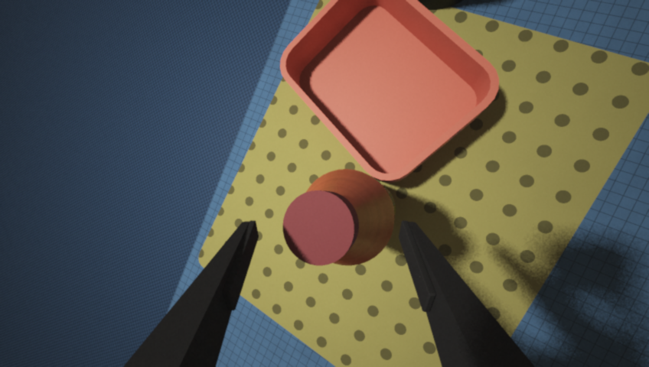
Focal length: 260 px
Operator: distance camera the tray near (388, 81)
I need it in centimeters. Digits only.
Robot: 27.7
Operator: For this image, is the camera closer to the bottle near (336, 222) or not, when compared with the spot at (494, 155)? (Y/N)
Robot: Y
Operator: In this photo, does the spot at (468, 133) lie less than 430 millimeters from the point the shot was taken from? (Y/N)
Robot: Y
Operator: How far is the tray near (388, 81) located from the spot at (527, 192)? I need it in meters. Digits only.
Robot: 0.174
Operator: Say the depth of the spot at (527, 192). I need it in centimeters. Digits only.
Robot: 24.0
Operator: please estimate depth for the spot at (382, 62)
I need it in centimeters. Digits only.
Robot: 27.9
